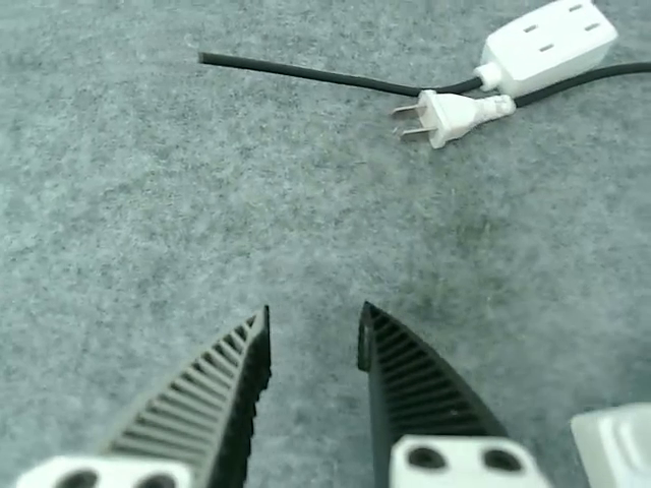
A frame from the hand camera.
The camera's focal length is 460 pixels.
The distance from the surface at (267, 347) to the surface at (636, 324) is 12 centimetres.
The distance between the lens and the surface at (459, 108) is 16 centimetres.
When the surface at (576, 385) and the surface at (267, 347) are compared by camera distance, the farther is the surface at (576, 385).
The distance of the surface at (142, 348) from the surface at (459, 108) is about 13 centimetres.
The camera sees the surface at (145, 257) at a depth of 16 centimetres.
